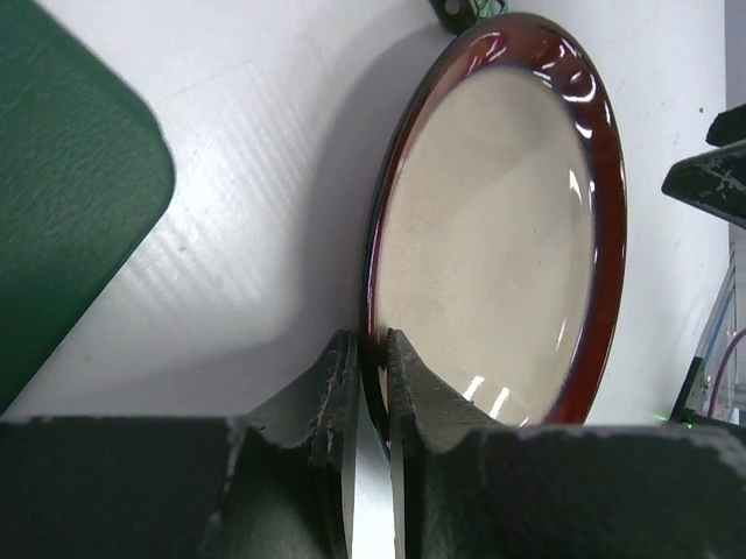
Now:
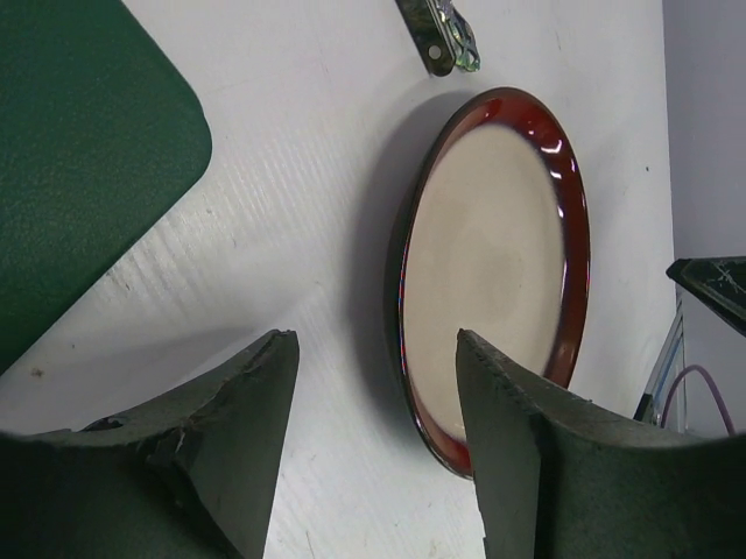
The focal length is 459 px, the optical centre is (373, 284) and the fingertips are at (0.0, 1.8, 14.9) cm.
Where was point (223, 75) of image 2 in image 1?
[182, 70]
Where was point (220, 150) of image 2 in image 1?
[189, 169]
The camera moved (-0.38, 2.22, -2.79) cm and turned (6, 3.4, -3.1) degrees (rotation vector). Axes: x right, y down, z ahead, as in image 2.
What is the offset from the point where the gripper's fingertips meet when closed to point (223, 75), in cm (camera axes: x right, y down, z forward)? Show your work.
Same point in image 1: (182, 70)
Lens distortion: small
With the camera's turn undone = (182, 70) rotated by (-6, -3.4, 3.1) degrees = (169, 111)
Parallax in x = 169 − 223 = -54 px
Pixels from centre = 169 − 373 = -204 px
Depth = (focal length × move right − pixels from centre × move ahead) / parallax = (459 × (-0.38) − (-204) × (-2.79)) / (-54) = (-174.42 − 569.16) / (-54) = -743.58 / (-54) = 13.8 cm
Right of the camera = (x − centre x) × depth / focal length = (223 − 373) × 13.8 / 459 = -4.5 cm
Down from the camera = (y − centre y) × depth / focal length = (75 − 284) × 13.8 / 459 = -6.3 cm
From the fingertips = (right, down, depth) − fingertips = (-4.5, -6.3, 13.8) − (0.0, 1.8, 14.9) = (-4.5, -8.1, -1.1) cm
Between the fingers? no
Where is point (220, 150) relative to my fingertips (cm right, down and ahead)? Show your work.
Same point in image 1: (189, 169)
Lens distortion: small
With the camera's turn undone = (189, 169) rotated by (-6, -3.4, 3.1) degrees = (166, 206)
Parallax in y = 206 − 150 = 56 px
Pixels from centre = 206 − 284 = -78 px
Depth = (focal length × move down − pixels from centre × move ahead) / parallax = (459 × 2.22 − (-78) × (-2.79)) / 56 = (1018.98 − 217.62) / 56 = 801.36 / 56 = 14.3 cm
Right of the camera = (x − centre x) × depth / focal length = (220 − 373) × 14.3 / 459 = -4.8 cm
Down from the camera = (y − centre y) × depth / focal length = (150 − 284) × 14.3 / 459 = -4.2 cm
From the fingertips = (right, down, depth) − fingertips = (-4.8, -4.2, 14.3) − (0.0, 1.8, 14.9) = (-4.8, -6.0, -0.6) cm
Between the fingers? no
